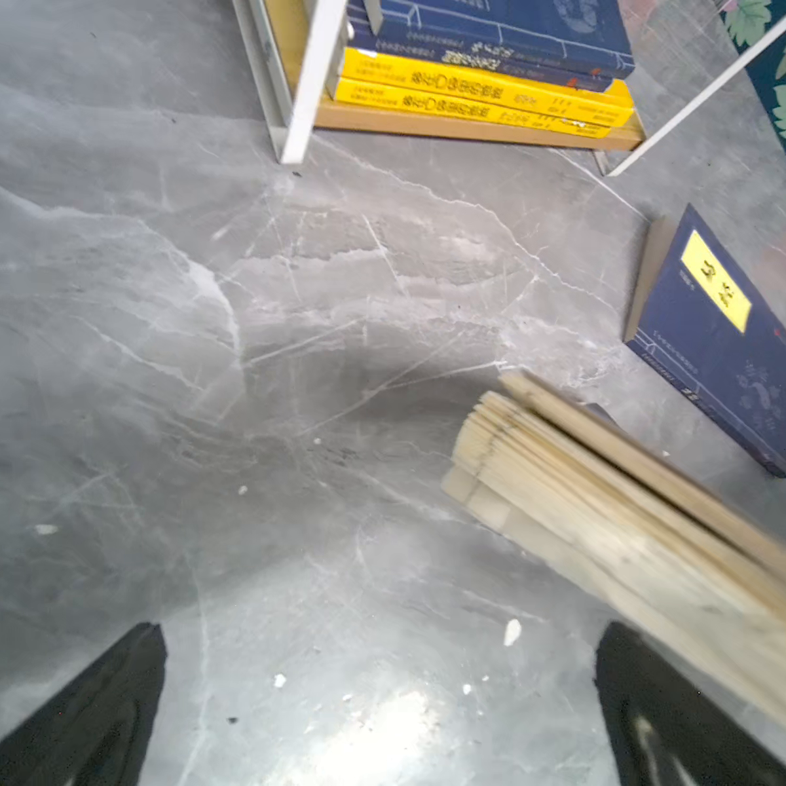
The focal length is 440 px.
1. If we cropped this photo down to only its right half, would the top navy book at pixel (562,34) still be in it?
yes
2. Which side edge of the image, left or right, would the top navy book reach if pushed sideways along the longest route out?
left
